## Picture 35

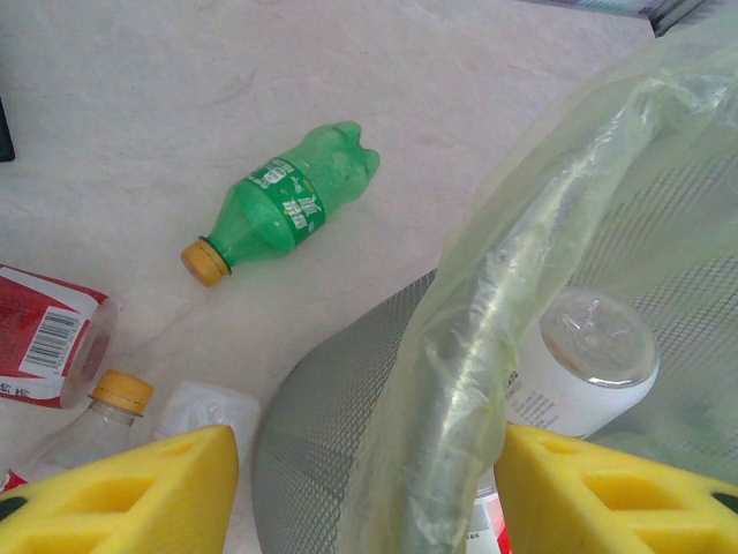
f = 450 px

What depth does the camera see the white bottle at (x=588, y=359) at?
21.2 cm
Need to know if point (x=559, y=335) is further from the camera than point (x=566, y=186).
yep
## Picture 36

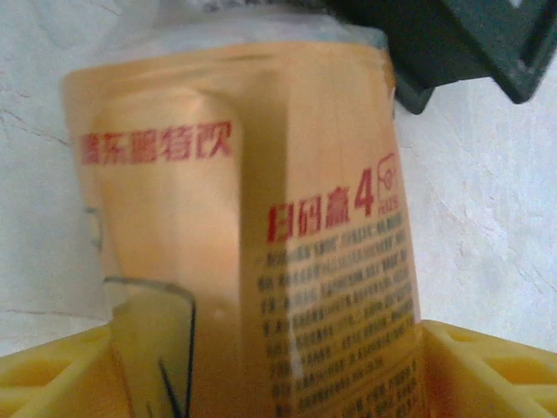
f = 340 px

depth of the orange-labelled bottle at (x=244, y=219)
5.8 cm
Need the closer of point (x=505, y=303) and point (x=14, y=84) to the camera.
point (x=14, y=84)
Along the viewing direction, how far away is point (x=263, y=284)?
5.9 cm
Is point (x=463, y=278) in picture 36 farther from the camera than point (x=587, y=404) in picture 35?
nope
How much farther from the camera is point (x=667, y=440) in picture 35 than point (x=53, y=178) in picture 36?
14.2 cm
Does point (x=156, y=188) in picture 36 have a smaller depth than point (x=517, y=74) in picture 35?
yep
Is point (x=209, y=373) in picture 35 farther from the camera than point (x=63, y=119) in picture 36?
yep
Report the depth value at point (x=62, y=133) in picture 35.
31.8 cm
